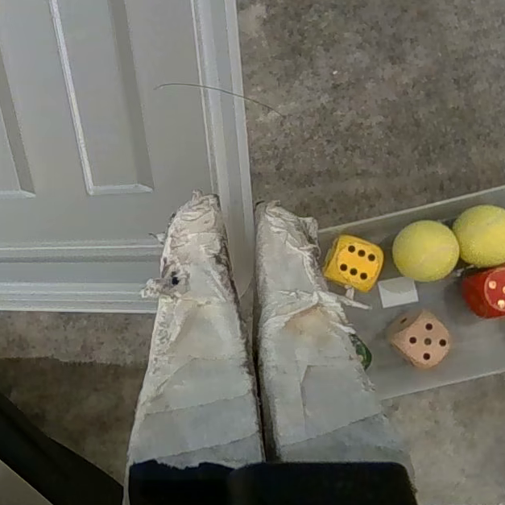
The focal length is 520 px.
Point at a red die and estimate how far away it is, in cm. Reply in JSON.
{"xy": [497, 290], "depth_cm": 54.6}
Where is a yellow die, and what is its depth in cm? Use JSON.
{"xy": [353, 263], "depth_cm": 55.3}
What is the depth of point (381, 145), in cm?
61.3
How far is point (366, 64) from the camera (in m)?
0.62
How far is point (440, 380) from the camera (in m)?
0.53
